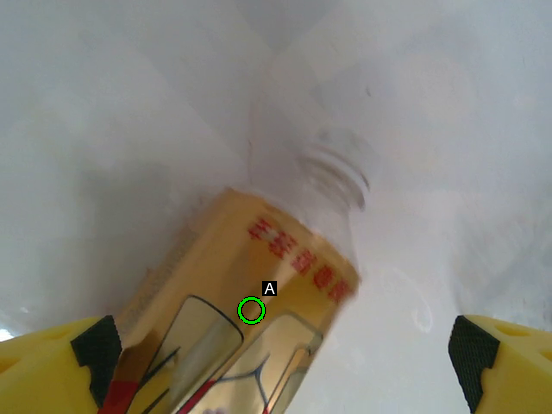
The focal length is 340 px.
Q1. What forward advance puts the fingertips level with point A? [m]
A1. 0.005 m

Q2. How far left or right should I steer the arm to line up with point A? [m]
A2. left 0.009 m

